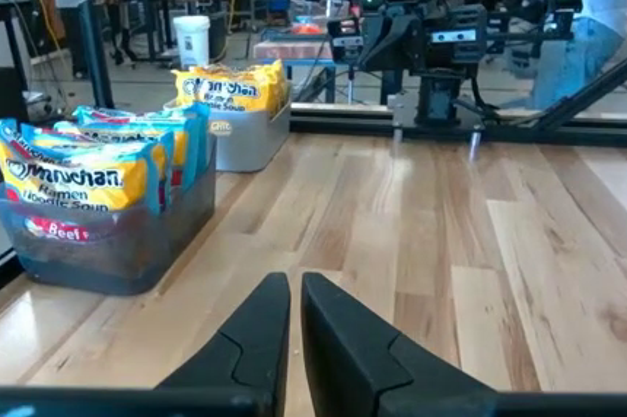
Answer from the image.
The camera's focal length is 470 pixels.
**my fingertips and the yellow Maruchan noodle packet @ <72, 172>, less than 48 centimeters apart? Format: JSON**
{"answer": true}

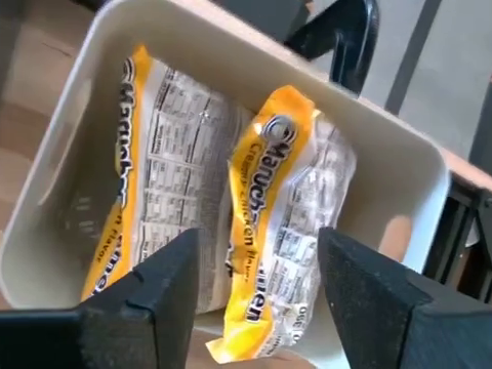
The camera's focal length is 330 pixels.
**my fingertips and the yellow packet @ <293, 160>, less than 10 centimeters apart? Format: JSON**
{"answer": true}

